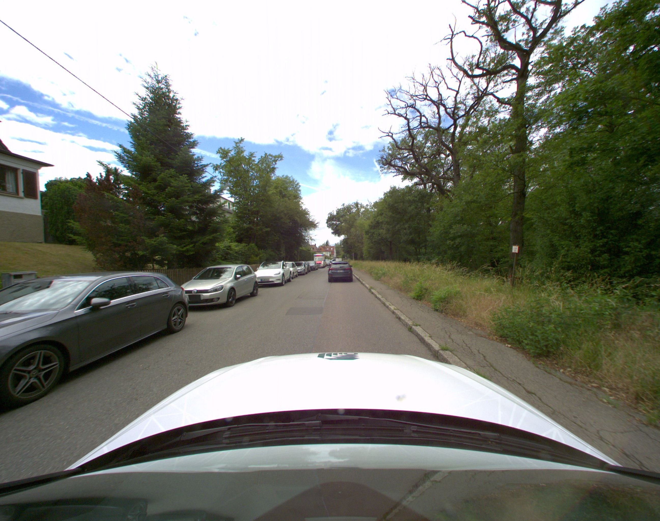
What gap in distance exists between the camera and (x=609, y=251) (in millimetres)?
8045

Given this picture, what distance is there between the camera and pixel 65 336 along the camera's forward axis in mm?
3162

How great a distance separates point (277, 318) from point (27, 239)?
54.3 ft

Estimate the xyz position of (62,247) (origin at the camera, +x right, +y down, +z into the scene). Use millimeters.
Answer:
(-13689, -593, 12425)

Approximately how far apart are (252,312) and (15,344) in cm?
491

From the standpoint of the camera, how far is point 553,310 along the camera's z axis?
351 cm

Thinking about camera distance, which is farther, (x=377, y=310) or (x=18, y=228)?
(x=18, y=228)

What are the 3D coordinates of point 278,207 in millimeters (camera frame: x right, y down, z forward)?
(-6051, -5445, 26627)

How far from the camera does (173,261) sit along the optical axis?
12082 millimetres

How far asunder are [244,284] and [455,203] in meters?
12.4

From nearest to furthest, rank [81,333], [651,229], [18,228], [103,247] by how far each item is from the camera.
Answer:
[81,333] < [651,229] < [103,247] < [18,228]

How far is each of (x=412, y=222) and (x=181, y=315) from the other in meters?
19.5

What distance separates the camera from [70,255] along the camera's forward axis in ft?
39.3

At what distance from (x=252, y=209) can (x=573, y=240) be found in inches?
868

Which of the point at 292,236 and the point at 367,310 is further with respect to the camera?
the point at 292,236

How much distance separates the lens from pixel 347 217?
65553mm

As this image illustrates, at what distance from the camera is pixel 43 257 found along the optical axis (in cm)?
1074

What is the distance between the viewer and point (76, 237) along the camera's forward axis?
1159 centimetres

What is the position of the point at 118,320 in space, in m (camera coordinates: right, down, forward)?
(-3.43, 0.96, 3.93)

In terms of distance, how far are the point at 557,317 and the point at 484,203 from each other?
11.0 meters

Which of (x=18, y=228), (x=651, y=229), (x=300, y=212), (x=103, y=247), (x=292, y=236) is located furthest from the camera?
(x=292, y=236)

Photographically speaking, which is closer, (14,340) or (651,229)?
(14,340)

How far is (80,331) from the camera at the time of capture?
135 inches
